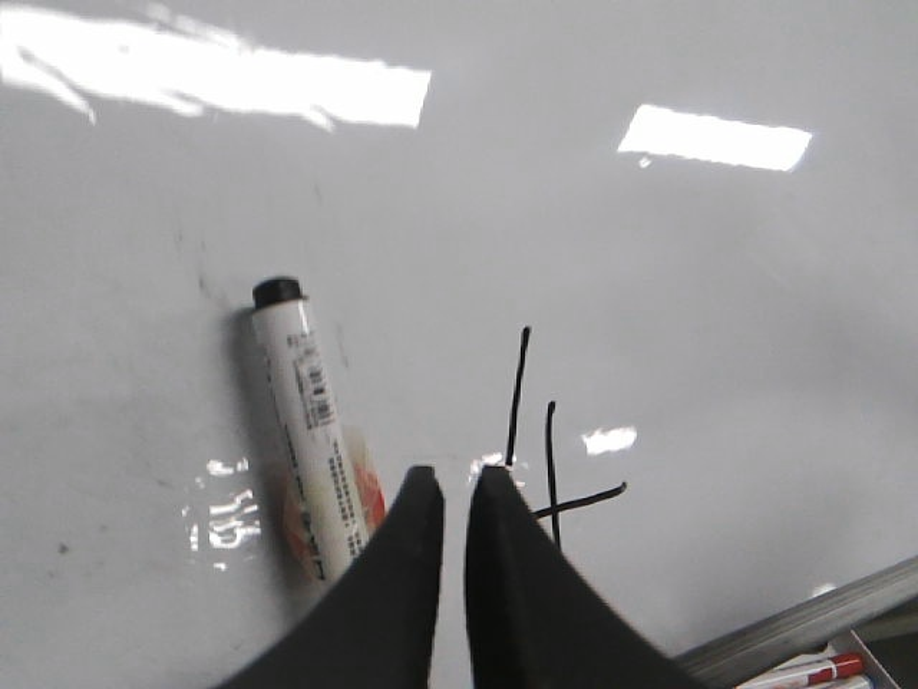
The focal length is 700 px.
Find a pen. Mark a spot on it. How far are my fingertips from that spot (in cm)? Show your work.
Where the fingertips would meet: pixel (457, 517), depth: about 11.6 cm
Pen: pixel (281, 319), depth: about 18.6 cm
Forward = object depth - fingertip depth = 18.6 - 11.6 = 7.0 cm
Right of the fingertips: about -4.6 cm
Down from the fingertips: about -3.2 cm
Straight-line distance = sqrt(forward^2 + right^2 + down^2) = sqrt(7.0^2 + (-4.6)^2 + (-3.2)^2) = 9.0 cm
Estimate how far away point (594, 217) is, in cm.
27.1
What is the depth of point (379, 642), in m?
0.067
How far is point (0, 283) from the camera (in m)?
0.168
